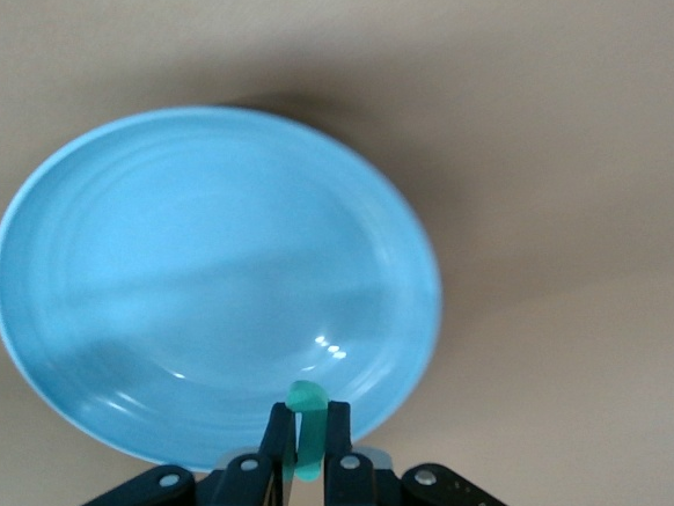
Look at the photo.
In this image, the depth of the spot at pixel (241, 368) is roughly 24 cm.
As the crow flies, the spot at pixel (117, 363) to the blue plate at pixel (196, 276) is 7 cm.
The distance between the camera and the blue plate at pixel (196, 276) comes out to 22 cm.
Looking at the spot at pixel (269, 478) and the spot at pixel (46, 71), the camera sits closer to the spot at pixel (269, 478).
